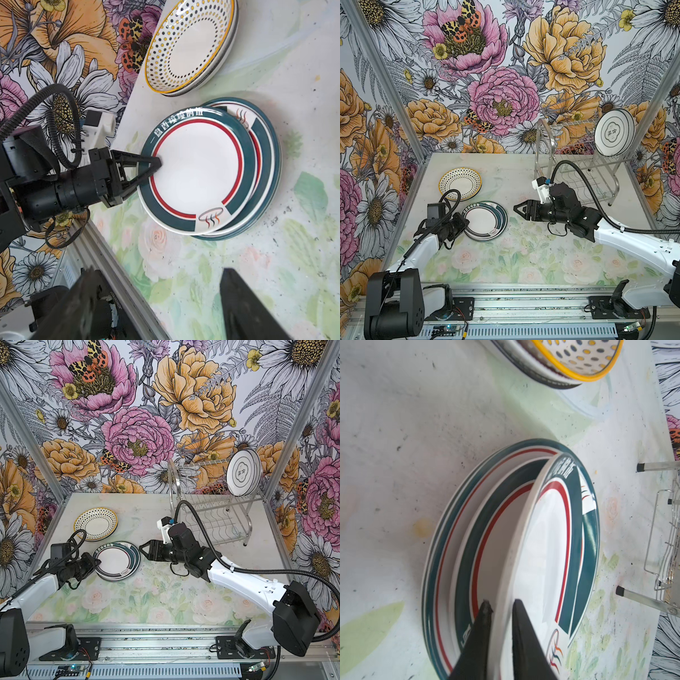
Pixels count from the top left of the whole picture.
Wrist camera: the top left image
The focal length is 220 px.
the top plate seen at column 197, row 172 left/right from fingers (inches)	right: 2.5
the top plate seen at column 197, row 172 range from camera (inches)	13.4
